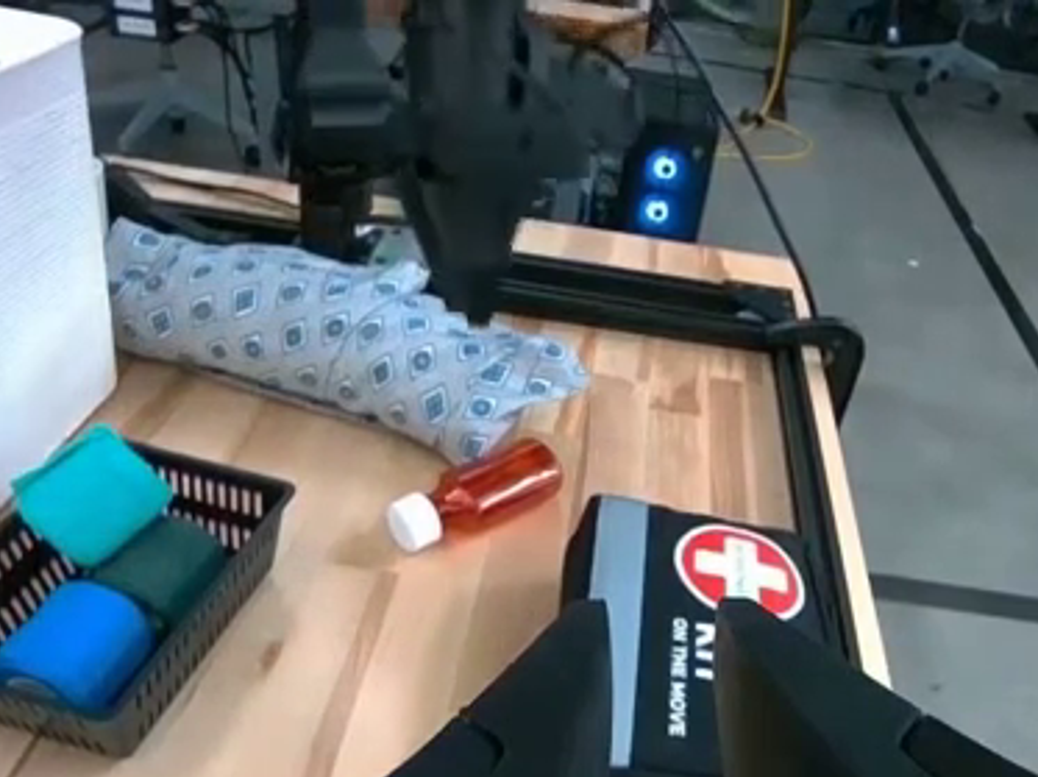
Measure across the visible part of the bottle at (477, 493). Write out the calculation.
Actual size ≈ 10.7 cm
Endpoints: (389, 530), (556, 461)
Apparent size = √((556 − 389)² + (530 − 461)²) = 181 px
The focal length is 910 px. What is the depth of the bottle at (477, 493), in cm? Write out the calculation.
Distance from the camera = focal length × actual size / apparent size = 910 × 10.7 / 181 = 53.8 cm
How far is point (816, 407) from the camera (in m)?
0.661
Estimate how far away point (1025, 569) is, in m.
1.906
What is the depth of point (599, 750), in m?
0.088
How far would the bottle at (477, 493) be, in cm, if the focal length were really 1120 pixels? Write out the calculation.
Distance from the camera = focal length × actual size / apparent size = 1120 × 10.7 / 181 = 66.2 cm
